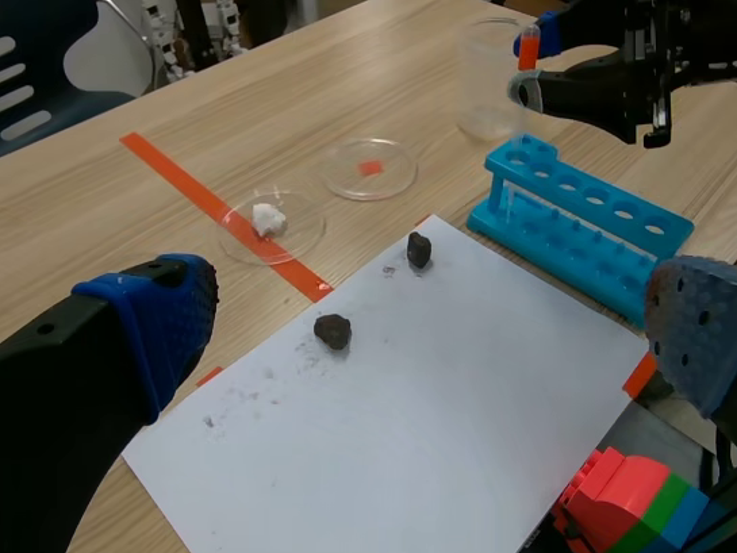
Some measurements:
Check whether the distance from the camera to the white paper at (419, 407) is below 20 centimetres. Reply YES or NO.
NO
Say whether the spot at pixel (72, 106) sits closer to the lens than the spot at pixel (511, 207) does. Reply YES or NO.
NO
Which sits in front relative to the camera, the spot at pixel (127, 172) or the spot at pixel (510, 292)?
the spot at pixel (510, 292)
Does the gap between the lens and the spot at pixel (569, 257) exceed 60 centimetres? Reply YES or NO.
NO
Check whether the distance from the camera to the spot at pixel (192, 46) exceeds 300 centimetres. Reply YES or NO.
NO
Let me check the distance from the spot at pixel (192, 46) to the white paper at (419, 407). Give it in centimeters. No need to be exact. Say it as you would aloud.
one hundred ninety-five centimetres
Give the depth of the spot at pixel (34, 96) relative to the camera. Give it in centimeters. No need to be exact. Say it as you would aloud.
one hundred eleven centimetres
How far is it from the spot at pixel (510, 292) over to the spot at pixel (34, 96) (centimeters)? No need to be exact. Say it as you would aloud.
one hundred fourteen centimetres
